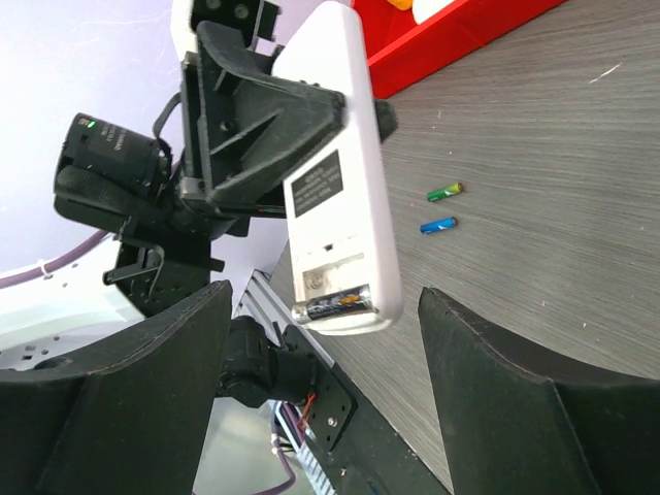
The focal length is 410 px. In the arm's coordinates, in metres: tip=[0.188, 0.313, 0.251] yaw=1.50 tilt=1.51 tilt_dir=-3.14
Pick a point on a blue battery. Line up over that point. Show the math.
Blue battery: at (450, 222)
Spot straight below the gripper: (339, 301)
Offset right in the picture: about -0.079 m (measured parallel to the ground, though from here the point appears right of the landing spot)
Offset up in the picture: about 0.185 m
Picture right, in the arm's axes = (cos(yaw), sin(yaw)) = (cos(1.50), sin(1.50)) = (0.071, 0.997)
Picture up, in the arm's axes = (-sin(yaw), cos(yaw)) = (-0.997, 0.071)
Move = offset right * picture right + offset up * picture up = -0.079 * (0.071, 0.997) + 0.185 * (-0.997, 0.071) = (-0.190, -0.066) m
Goal = tip + move = (0.188, 0.313) + (-0.190, -0.066) = (-0.002, 0.247) m
Distance to move = sqrt((-0.190)^2 + (-0.066)^2) = 0.201 m
Lined up before moving (within 0.02 m)? 0.201 >= 0.02, so no
